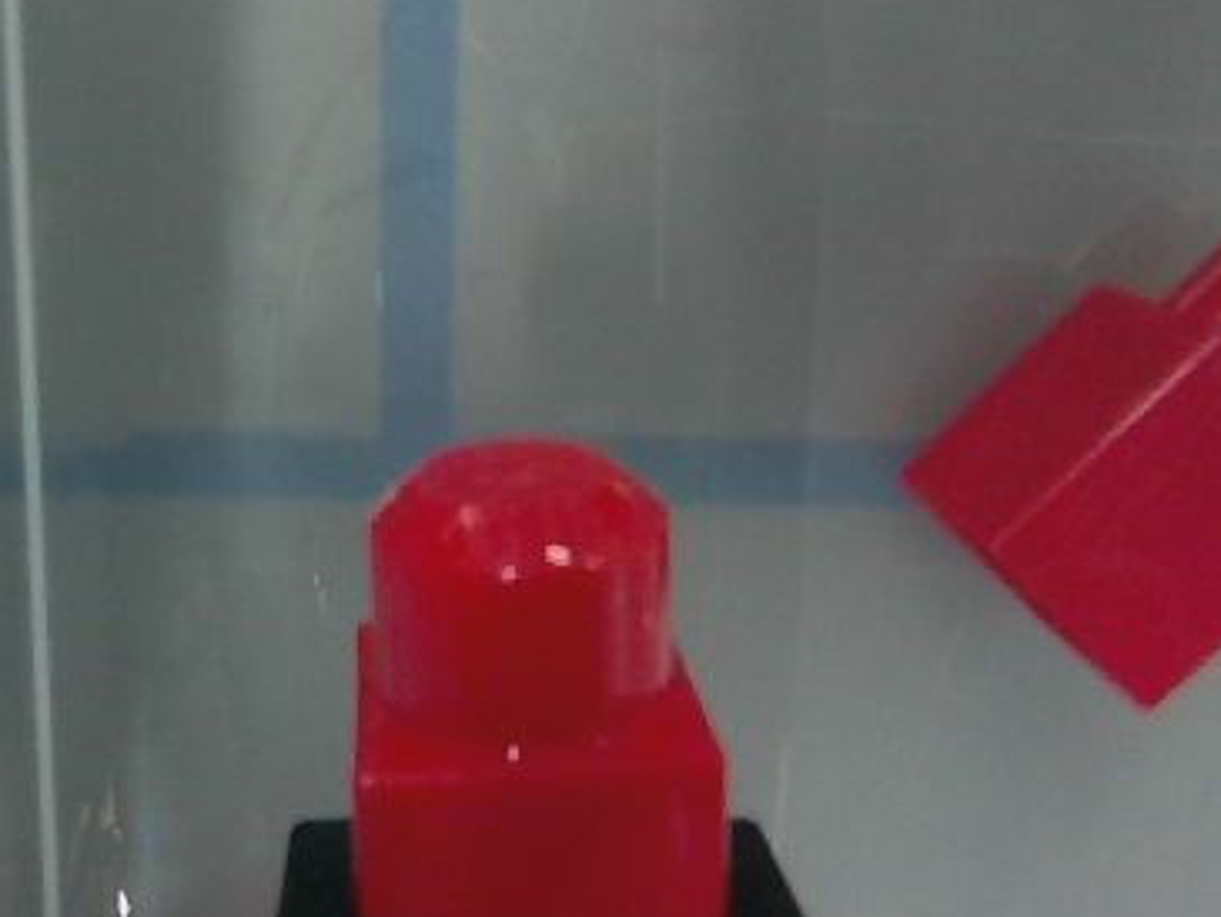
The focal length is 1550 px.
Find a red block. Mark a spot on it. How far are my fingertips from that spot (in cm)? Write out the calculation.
Where the fingertips would meet: pixel (523, 912), depth: about 16.0 cm
Red block: pixel (540, 838), depth: about 13.2 cm
Forward = object depth - fingertip depth = 13.2 - 16.0 = -2.8 cm
Right of the fingertips: about -0.1 cm
Down from the fingertips: about -1.7 cm
Straight-line distance = sqrt(forward^2 + right^2 + down^2) = sqrt((-2.8)^2 + (-0.1)^2 + (-1.7)^2) = 3.3 cm
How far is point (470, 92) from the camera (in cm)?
21.5
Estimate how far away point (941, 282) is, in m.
0.223
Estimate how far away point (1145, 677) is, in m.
0.194
